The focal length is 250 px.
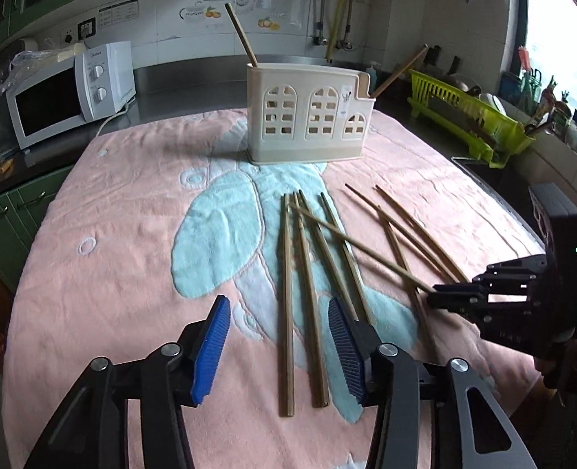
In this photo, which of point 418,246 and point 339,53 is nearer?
point 418,246

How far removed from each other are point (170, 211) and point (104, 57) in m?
0.628

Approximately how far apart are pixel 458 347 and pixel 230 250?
9.51 inches

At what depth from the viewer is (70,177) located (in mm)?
315

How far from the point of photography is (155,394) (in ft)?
0.165

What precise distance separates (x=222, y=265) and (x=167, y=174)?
18.9 cm

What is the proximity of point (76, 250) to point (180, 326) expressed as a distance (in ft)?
0.547

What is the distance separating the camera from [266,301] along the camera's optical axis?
0.673 feet

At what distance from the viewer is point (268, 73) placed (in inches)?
10.52

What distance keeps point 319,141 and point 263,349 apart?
0.296 meters

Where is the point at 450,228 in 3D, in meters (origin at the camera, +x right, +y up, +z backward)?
(0.227, 0.009, -0.300)

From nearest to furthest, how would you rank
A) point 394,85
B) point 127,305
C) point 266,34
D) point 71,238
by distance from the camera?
point 127,305 → point 71,238 → point 266,34 → point 394,85

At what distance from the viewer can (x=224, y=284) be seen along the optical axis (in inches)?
8.33

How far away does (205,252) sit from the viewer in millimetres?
234

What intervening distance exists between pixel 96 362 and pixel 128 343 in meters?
0.127

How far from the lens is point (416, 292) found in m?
0.220

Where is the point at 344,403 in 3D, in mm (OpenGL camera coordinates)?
(41, -121, -148)

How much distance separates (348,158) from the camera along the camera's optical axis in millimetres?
396

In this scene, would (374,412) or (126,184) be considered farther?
(126,184)

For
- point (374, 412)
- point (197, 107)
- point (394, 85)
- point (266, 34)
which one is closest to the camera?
point (374, 412)

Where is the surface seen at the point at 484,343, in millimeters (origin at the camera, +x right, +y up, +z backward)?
(200, -109, -179)

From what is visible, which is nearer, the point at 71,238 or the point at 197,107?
the point at 71,238

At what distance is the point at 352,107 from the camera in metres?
0.332
